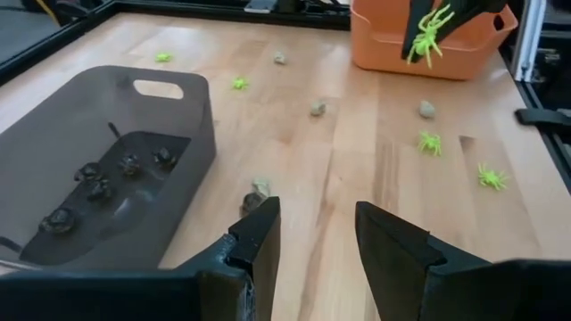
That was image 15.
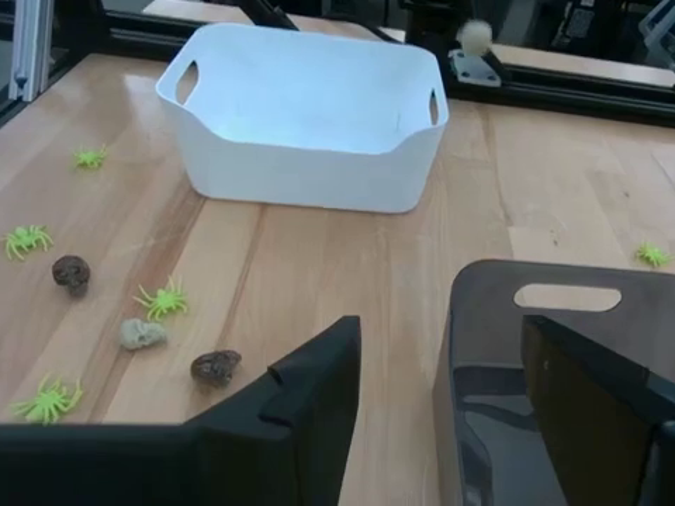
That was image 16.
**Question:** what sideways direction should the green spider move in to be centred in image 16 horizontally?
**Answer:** right

